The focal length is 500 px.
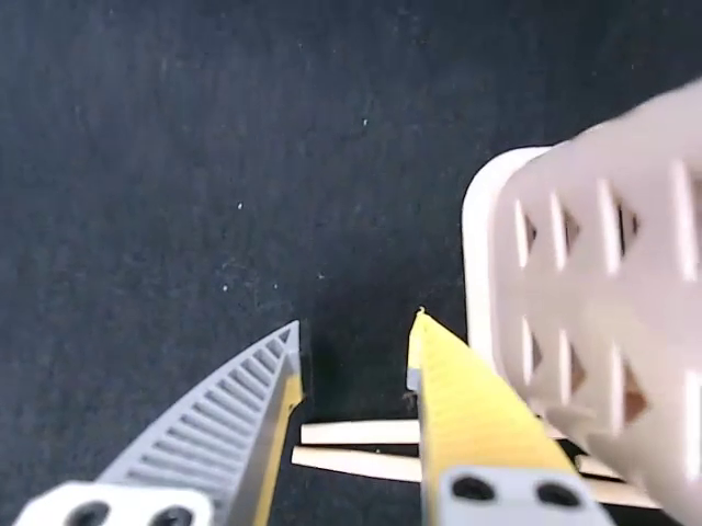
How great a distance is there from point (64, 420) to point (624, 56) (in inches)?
7.34

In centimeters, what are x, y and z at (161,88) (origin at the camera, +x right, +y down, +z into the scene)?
(-4.7, -4.5, 13.3)

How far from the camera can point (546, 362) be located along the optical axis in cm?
11.6

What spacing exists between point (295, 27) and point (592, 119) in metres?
0.09

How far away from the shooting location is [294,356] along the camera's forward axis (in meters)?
0.11

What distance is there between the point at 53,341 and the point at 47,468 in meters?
0.03

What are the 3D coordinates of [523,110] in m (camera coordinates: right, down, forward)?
(0.053, -0.042, 0.143)

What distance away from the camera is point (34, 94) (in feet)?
0.43

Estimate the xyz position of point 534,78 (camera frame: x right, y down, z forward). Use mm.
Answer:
(56, -51, 143)

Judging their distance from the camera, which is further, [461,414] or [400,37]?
[400,37]

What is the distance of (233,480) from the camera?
0.259 ft

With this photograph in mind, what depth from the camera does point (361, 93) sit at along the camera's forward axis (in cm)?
13.8

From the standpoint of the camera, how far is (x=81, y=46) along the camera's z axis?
132 mm

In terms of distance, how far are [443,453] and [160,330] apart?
83mm

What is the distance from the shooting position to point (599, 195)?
0.318 feet

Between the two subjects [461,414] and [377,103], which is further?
[377,103]

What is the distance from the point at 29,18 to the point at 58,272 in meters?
0.07

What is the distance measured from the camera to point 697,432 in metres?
0.07

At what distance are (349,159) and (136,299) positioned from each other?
0.226 ft

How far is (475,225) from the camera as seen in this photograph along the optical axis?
0.14m

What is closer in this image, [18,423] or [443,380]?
[443,380]
